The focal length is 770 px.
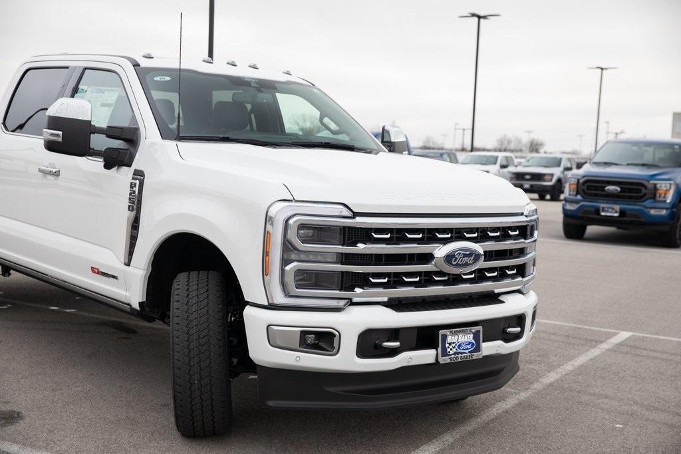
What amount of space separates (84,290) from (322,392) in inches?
80.5

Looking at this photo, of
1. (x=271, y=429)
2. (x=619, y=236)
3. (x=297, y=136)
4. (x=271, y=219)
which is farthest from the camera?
(x=619, y=236)

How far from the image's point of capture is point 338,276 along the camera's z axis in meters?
3.47

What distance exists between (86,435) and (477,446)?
79.3 inches

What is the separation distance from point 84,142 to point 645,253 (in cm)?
1036

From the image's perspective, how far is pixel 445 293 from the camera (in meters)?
3.71

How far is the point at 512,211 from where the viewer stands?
406 cm

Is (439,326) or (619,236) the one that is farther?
(619,236)

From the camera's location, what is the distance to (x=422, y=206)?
3.62 m

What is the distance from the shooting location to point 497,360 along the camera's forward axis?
3996 millimetres

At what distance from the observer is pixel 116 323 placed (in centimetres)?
638

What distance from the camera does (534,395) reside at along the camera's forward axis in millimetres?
4883

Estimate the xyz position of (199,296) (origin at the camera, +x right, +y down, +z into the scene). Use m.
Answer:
(-0.69, 0.34, 3.75)

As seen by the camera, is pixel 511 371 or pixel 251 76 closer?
pixel 511 371

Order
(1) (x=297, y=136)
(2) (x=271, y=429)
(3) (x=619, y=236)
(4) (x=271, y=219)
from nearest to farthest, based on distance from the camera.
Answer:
(4) (x=271, y=219)
(2) (x=271, y=429)
(1) (x=297, y=136)
(3) (x=619, y=236)

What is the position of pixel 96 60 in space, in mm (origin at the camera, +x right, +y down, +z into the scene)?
(-1647, -1128, 5191)

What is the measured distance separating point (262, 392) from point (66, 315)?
3627 mm

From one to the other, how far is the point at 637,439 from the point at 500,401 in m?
0.86

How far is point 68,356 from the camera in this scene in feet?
17.6

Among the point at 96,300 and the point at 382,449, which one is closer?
the point at 382,449

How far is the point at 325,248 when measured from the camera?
3416 mm

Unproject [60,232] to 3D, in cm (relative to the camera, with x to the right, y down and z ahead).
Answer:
(-184, 4, 504)

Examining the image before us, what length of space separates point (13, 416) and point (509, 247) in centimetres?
280
